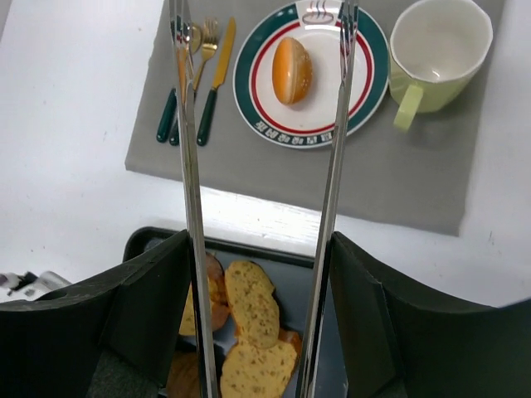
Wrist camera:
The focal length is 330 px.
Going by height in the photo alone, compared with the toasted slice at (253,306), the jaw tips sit higher.
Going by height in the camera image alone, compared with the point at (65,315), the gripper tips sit higher.
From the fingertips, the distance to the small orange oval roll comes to 0.29 meters.
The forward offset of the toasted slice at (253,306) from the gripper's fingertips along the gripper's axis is 0.07 meters.
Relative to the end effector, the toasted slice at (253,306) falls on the left.
